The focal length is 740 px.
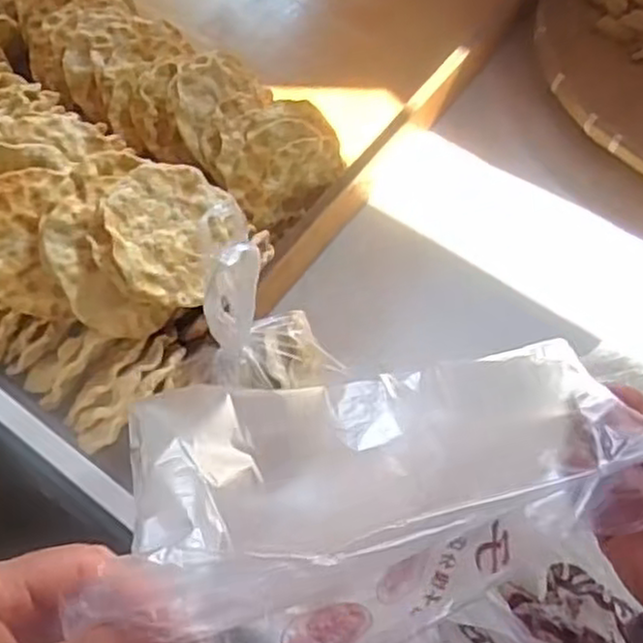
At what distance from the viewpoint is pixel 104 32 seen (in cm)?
81.8

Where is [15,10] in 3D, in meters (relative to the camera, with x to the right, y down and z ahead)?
(-0.366, -0.373, 0.869)

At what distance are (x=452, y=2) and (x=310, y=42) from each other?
195 mm

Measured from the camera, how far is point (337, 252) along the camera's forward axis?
0.820m

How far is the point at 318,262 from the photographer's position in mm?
816

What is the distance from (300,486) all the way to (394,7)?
29.44 inches

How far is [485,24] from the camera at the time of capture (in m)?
0.931

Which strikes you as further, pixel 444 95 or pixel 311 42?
pixel 311 42

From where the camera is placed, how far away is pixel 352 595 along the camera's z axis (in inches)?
16.89

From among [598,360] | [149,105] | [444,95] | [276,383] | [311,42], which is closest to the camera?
[276,383]

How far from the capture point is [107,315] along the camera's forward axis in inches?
24.17

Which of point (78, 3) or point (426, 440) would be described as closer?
point (426, 440)

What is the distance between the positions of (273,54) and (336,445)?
26.50 inches

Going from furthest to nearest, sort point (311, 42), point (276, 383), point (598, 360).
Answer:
point (311, 42) → point (598, 360) → point (276, 383)

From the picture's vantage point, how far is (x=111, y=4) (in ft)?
2.843

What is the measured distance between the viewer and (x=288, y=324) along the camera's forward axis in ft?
2.094

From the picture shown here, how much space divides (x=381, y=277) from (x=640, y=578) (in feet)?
1.516

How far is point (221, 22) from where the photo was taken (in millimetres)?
975

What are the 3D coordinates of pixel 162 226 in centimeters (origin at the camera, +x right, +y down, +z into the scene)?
(-13.6, -8.2, 62.5)

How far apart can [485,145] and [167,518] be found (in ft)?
2.296

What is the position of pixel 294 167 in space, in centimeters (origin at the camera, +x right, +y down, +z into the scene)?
(-2.7, -15.4, 73.0)

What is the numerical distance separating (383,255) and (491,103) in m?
0.262
